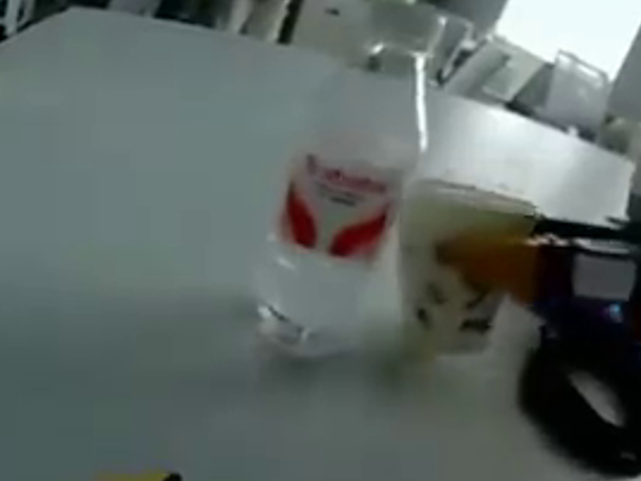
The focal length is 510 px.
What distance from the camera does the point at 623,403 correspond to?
0.933ft

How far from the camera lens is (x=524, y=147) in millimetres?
876

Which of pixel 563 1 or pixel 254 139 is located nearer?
pixel 254 139

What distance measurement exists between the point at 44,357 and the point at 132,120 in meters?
0.31

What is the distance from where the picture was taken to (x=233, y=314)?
0.28m

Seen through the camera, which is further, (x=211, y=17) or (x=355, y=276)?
(x=211, y=17)

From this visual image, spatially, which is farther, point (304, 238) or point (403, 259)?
point (403, 259)

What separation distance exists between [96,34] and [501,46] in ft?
5.05

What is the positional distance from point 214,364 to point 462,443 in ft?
0.42

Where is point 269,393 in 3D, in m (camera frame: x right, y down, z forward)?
(-0.027, 0.072, 0.234)

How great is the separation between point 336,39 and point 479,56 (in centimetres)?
158.5

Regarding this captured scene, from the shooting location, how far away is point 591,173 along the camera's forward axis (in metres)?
0.90

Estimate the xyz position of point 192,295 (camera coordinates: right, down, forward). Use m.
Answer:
(-0.073, 0.030, 0.280)

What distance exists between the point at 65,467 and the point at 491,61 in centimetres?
197.6

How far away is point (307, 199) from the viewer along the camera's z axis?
0.22 metres

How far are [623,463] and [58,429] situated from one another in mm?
290

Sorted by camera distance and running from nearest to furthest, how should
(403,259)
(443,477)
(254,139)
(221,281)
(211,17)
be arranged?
(443,477)
(403,259)
(221,281)
(254,139)
(211,17)

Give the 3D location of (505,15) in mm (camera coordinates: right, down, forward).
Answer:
(1546, -2036, 3982)

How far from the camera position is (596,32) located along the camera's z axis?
9.809ft

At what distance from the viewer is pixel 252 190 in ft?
1.35

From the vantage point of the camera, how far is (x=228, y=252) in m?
0.33

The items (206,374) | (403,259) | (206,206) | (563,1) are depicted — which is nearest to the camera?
(206,374)

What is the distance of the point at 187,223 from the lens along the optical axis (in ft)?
1.12
